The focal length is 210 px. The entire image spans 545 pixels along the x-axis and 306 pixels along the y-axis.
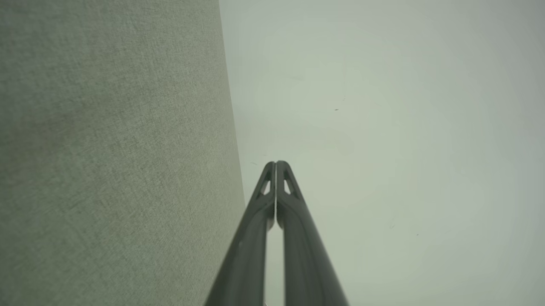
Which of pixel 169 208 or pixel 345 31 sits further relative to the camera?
pixel 345 31

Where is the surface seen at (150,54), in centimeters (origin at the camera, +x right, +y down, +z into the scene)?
(-11.9, -10.5, 19.6)

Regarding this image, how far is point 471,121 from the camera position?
0.472 m

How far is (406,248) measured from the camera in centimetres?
64.0

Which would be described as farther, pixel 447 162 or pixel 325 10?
pixel 447 162

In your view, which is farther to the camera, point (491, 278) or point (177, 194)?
point (491, 278)

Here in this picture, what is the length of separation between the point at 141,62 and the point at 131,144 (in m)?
0.077

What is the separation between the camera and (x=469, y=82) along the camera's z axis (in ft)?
1.447

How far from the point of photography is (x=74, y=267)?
128mm

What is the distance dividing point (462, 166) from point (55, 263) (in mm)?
741

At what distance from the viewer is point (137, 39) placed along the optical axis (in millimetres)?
179

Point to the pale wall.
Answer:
(383,128)

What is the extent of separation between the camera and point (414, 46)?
1.412ft

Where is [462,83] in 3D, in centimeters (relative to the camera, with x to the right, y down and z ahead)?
(42.1, -17.7, 44.3)

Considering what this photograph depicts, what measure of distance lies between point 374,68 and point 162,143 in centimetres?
46.1

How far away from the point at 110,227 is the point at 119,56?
0.440 feet

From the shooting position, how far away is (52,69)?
0.113 metres

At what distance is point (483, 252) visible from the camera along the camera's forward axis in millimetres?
620
